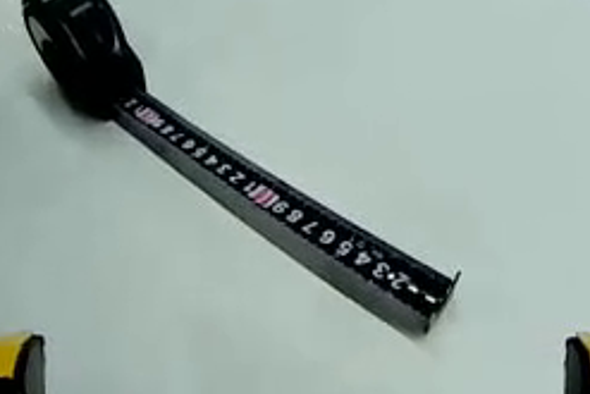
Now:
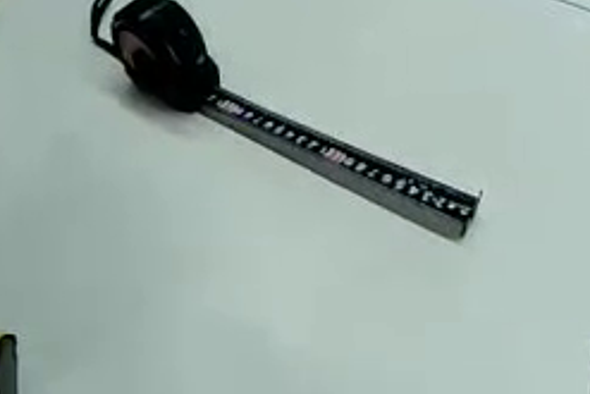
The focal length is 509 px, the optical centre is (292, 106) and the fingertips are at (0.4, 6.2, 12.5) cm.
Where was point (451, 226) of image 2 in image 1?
[411, 317]
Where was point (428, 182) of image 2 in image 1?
[385, 249]
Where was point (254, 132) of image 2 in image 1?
[172, 153]
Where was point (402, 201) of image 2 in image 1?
[345, 274]
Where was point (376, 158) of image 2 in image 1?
[317, 206]
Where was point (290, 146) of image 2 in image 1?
[210, 177]
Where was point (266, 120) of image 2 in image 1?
[187, 138]
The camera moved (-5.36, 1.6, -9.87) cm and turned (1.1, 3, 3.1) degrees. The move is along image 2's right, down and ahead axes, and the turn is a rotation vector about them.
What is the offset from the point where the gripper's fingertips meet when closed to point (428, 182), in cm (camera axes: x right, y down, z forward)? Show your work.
In image 1: (385, 249)
Lens distortion: small
With the camera's turn undone = (385, 249) rotated by (-1.1, -3, -3.1) degrees = (366, 254)
Disparity in y = 254 - 182 = 72 px
Pixels from centre = 254 - 106 = 148 px
Depth = (focal length × move down - pixels from centre × move ahead) / disparity = (509 × 1.6 - 148 × (-9.87)) / 72 = (814.4 - (-1460.76)) / 72 = 2275.16 / 72 = 31.6 cm
Right of the camera ≈ 8.8 cm
Down from the camera ≈ 4.9 cm
Offset = (right, down, depth) - fingertips = (8.8, 4.9, 31.6) - (0.4, 6.2, 12.5) = (8.4, -1.3, 19.1) cm
Is that point where the fingertips would close? no
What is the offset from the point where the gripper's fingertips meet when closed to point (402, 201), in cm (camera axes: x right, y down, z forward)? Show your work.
In image 1: (345, 274)
Lens distortion: small
With the camera's turn undone = (345, 274) rotated by (-1.1, -3, -3.1) degrees = (328, 282)
Disparity in y = 282 - 201 = 81 px
Pixels from centre = 282 - 106 = 176 px
Depth = (focal length × move down - pixels from centre × move ahead) / disparity = (509 × 1.6 - 176 × (-9.87)) / 81 = (814.4 - (-1737.12)) / 81 = 2551.52 / 81 = 31.5 cm
Right of the camera ≈ 7.0 cm
Down from the camera ≈ 6.1 cm
Offset = (right, down, depth) - fingertips = (7.0, 6.1, 31.5) - (0.4, 6.2, 12.5) = (6.6, -0.1, 19.0) cm
Is that point where the fingertips would close? no
